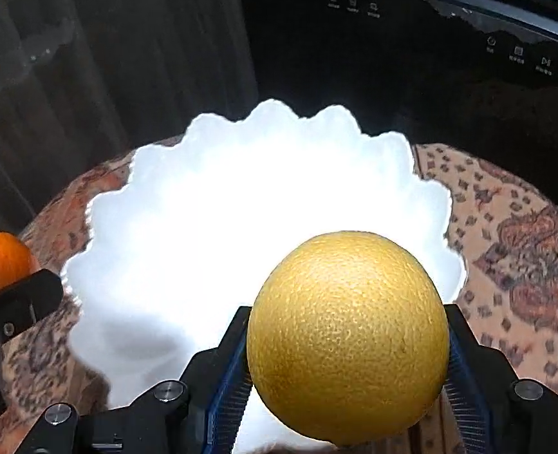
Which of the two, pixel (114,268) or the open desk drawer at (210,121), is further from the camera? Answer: This photo doesn't show any open desk drawer.
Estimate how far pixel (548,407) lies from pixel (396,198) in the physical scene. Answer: 24.5 cm
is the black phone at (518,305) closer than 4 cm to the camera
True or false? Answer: I can't answer that: there isn't a black phone in the photo.
